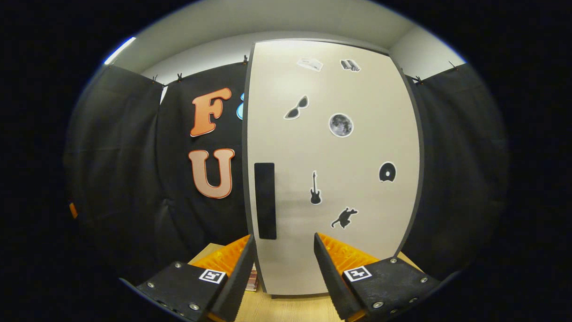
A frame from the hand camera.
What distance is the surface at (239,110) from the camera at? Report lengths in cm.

about 71.5 cm

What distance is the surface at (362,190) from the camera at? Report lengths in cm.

about 15.7 cm

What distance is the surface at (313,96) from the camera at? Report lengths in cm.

about 18.5 cm

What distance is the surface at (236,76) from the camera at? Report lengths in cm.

about 74.6 cm

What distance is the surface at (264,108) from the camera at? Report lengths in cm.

about 16.1 cm

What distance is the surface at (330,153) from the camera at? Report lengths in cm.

about 15.9 cm

